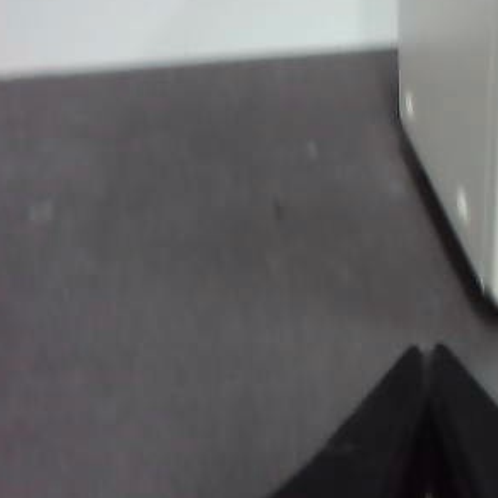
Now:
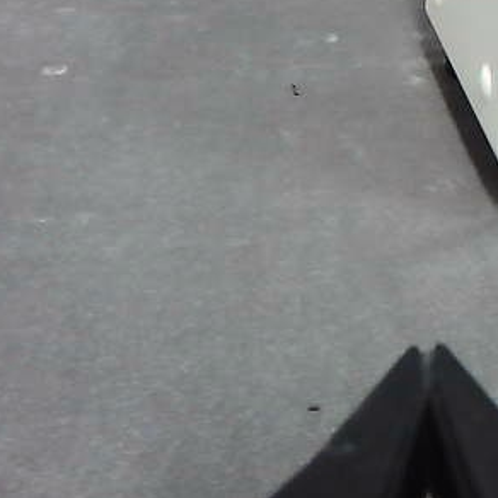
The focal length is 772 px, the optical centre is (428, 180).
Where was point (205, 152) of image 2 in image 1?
[193, 290]
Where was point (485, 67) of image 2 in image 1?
[460, 191]
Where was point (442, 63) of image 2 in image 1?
[420, 172]
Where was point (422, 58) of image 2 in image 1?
[400, 163]
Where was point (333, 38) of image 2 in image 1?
[312, 149]
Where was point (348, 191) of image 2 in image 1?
[337, 321]
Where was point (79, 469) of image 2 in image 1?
out of view
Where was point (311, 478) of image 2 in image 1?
on the gripper
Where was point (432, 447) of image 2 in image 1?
on the gripper
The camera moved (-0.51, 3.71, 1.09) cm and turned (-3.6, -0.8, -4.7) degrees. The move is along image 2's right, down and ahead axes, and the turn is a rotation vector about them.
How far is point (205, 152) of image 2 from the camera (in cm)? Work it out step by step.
In image 1: (193, 290)
Lens distortion: small
Without the rotation = (193, 290) rotated by (3.6, 0.8, 4.7) degrees = (200, 222)
Shift in y = 222 - 152 = 70 px
Pixels from centre = 222 - 180 = 42 px
Depth = (focal length × move down - pixels from centre × move ahead) / shift = (772 × 3.71 - 42 × 1.09) / 70 = (2864.12 - 45.78) / 70 = 2818.34 / 70 = 40.3 cm
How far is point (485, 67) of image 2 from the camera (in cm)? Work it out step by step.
In image 1: (460, 191)
Lens distortion: small
Without the rotation = (460, 191) rotated by (3.6, 0.8, 4.7) degrees = (472, 146)
Shift in y = 146 - 67 = 79 px
Pixels from centre = 146 - 180 = -34 px
Depth = (focal length × move down - pixels from centre × move ahead) / shift = (772 × 3.71 - (-34) × 1.09) / 79 = (2864.12 - (-37.06)) / 79 = 2901.18 / 79 = 36.7 cm
